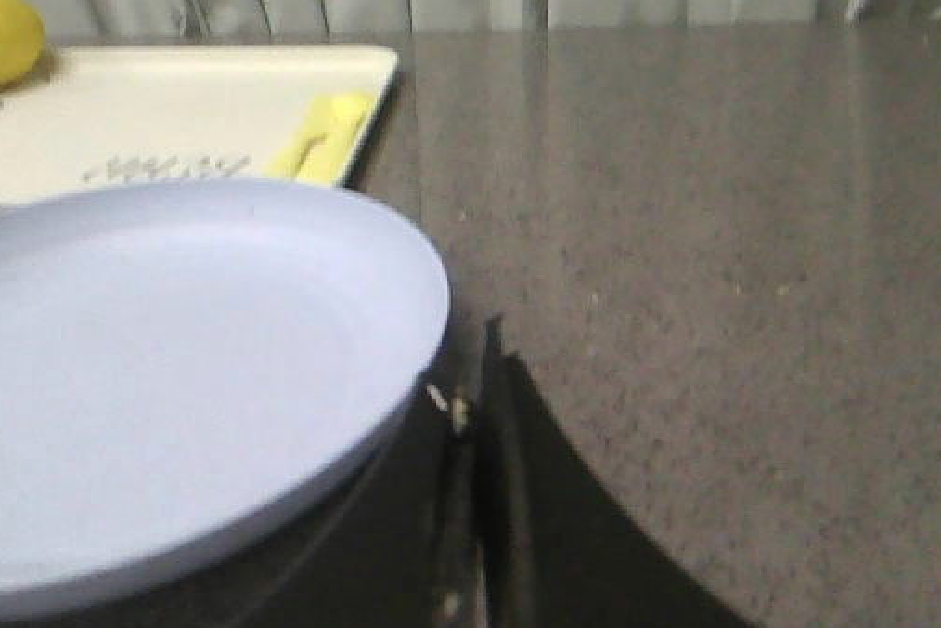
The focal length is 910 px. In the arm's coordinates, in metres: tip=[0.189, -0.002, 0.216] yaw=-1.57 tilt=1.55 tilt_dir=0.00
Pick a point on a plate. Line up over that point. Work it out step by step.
Plate: pixel (130, 376)
Where the gripper would land: below the image
Gap right in the image ≈ -0.128 m
Gap up in the image ≈ 0.182 m
Image right, in the arm's axes = (cos(yaw), sin(yaw)) = (cos(-1.57), sin(-1.57)) = (0.001, -1.000)
Image up, in the arm's axes = (-sin(yaw), cos(yaw)) = (1.000, 0.001)
Move = gap right * image right + gap up * image up = -0.128 * (0.001, -1.000) + 0.182 * (1.000, 0.001) = (0.182, 0.128) m
New position = tip + move = (0.189, -0.002) + (0.182, 0.128) = (0.371, 0.126) m
Distance to move = sqrt(0.182^2 + 0.128^2) = 0.223 m
Already lined up (within 0.02 m)? 0.223 >= 0.02, so no
